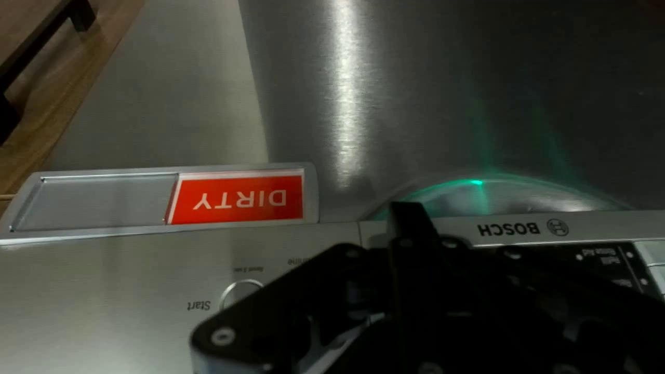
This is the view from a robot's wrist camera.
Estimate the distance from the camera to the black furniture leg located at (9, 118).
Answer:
30.3 cm
